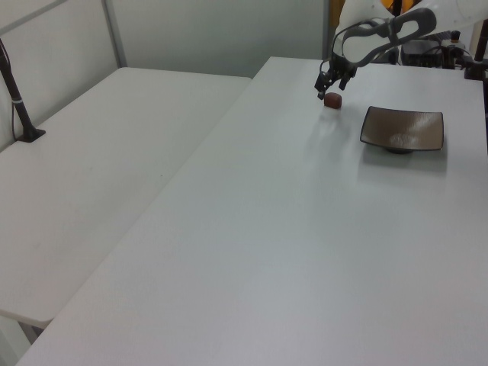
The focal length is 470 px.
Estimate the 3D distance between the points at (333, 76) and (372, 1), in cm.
26.3
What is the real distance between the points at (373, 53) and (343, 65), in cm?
20.7
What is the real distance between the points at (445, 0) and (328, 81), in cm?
45.8
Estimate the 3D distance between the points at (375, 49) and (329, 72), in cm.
25.6
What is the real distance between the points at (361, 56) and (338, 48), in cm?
16.3
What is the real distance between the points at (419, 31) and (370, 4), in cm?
20.0
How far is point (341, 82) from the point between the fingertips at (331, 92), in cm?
4.8
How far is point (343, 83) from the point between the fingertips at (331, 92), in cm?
5.0
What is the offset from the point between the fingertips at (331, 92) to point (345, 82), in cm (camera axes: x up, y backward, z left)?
3.1, 0.7, -4.3
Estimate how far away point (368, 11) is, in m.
1.233
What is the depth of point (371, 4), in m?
1.221
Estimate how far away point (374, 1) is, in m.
1.221
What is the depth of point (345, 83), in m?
1.505
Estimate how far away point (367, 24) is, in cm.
121.3
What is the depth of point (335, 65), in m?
1.391
